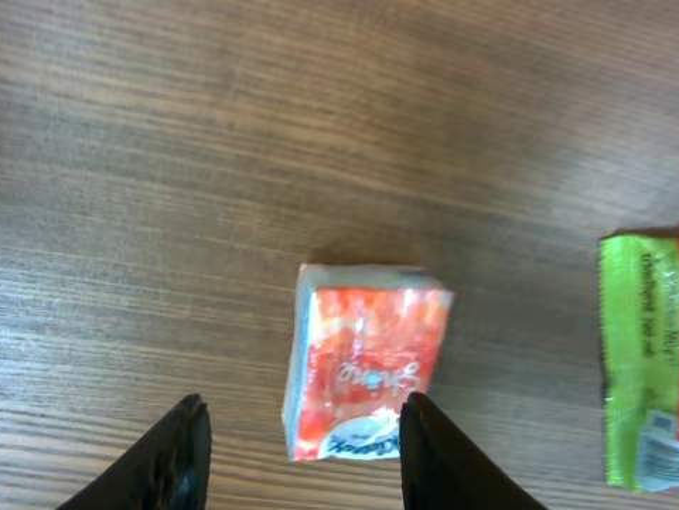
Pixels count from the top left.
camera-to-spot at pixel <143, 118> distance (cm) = 14.9
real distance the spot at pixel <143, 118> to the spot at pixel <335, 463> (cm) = 17.1
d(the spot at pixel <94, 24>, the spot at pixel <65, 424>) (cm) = 15.4
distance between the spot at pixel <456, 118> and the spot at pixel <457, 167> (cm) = 1.8
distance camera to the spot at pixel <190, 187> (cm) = 16.0
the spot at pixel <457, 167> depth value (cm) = 17.6
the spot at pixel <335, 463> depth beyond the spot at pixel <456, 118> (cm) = 4.7
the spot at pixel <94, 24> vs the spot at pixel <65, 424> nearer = spot at pixel <94, 24>
